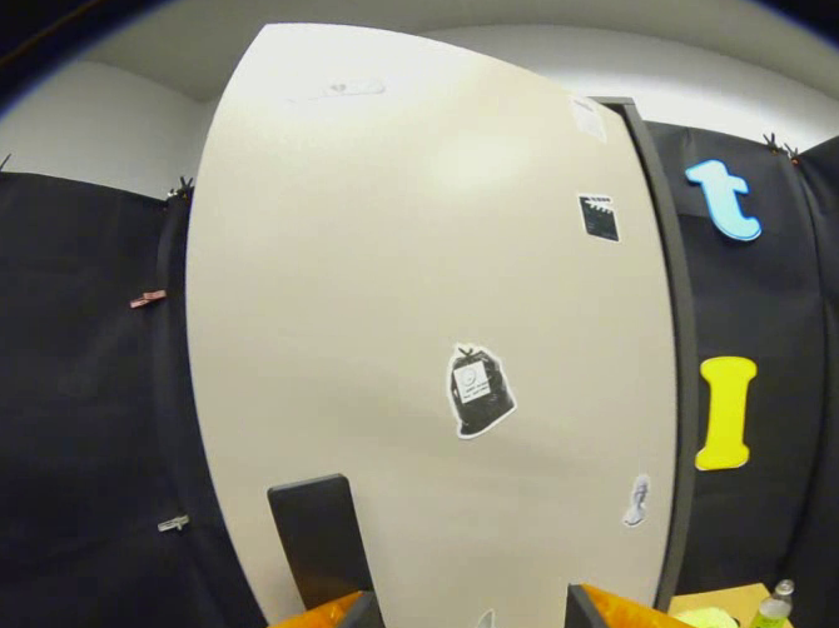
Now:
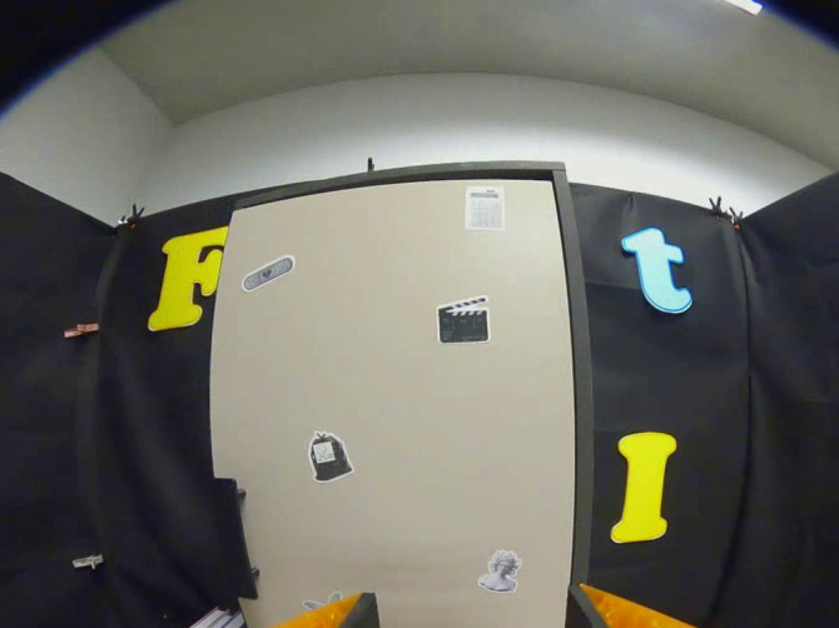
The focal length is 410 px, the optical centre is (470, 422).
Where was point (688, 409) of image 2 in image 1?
[766, 336]
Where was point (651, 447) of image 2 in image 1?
[733, 371]
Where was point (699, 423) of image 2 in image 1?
[777, 350]
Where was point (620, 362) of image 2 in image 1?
[697, 289]
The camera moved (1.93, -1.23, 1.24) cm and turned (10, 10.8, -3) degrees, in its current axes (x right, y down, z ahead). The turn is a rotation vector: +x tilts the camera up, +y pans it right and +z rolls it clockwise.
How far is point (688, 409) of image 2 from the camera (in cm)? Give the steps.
Match in image 1: (766, 336)
Lens distortion: too large to triangulate
Depth by eye ~ 91.1 cm
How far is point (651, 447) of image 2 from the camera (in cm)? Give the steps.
Match in image 1: (733, 371)
Lens distortion: too large to triangulate
Depth by eye ~ 91.2 cm
